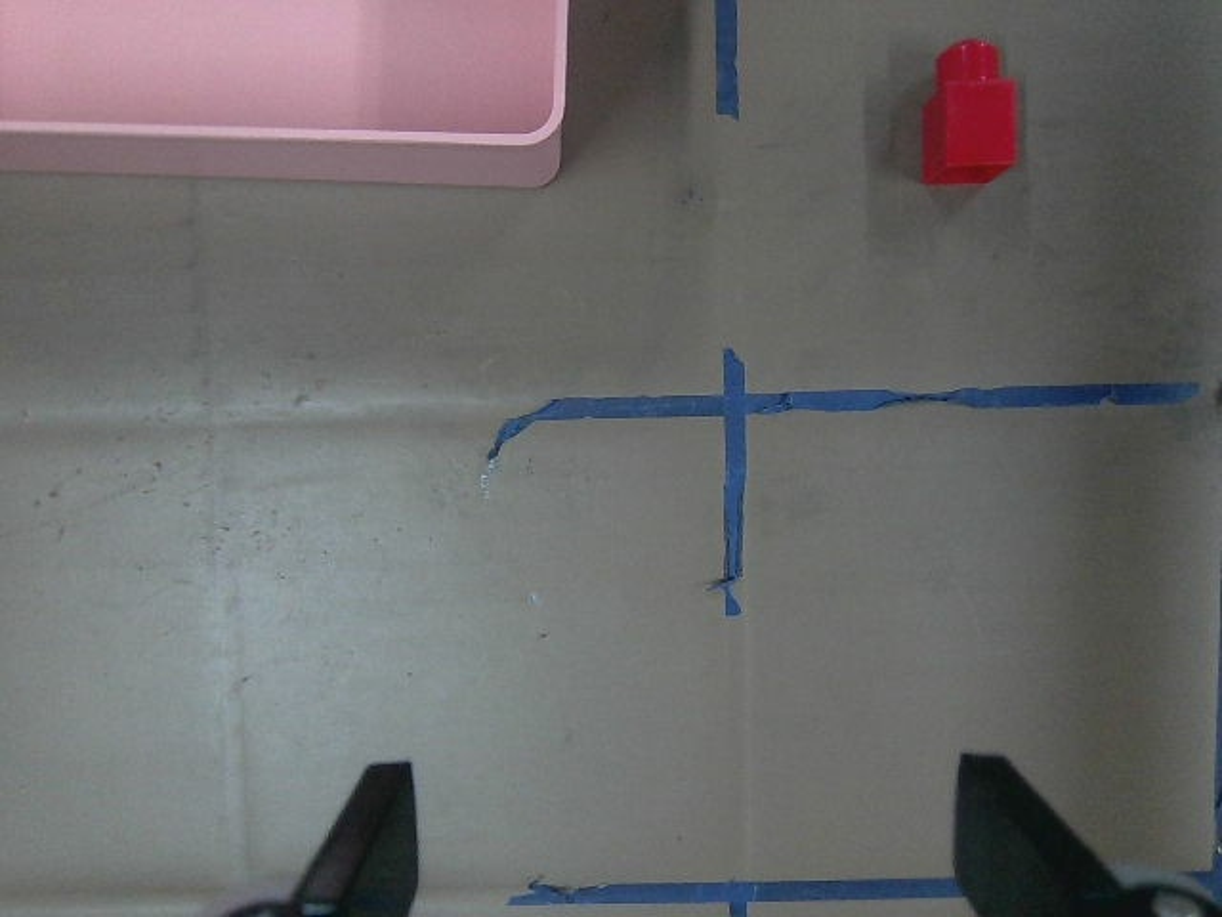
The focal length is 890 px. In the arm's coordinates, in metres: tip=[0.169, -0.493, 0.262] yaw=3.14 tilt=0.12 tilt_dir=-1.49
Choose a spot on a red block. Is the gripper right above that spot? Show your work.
Red block: pixel (974, 106)
Spot straight below the gripper: (648, 581)
Gap right in the picture: about 0.144 m
Gap up in the picture: about 0.207 m
Picture right, in the arm's axes = (cos(yaw), sin(yaw)) = (cos(3.14), sin(3.14)) = (-1.000, 0.002)
Picture up, in the arm's axes = (-sin(yaw), cos(yaw)) = (-0.002, -1.000)
Move = gap right * picture right + gap up * picture up = 0.144 * (-1.000, 0.002) + 0.207 * (-0.002, -1.000) = (-0.144, -0.207) m
Goal = tip + move = (0.169, -0.493) + (-0.144, -0.207) = (0.025, -0.700) m
Distance to move = sqrt((-0.144)^2 + (-0.207)^2) = 0.252 m
Lined up (within 0.02 m)? 0.252 >= 0.02, so no
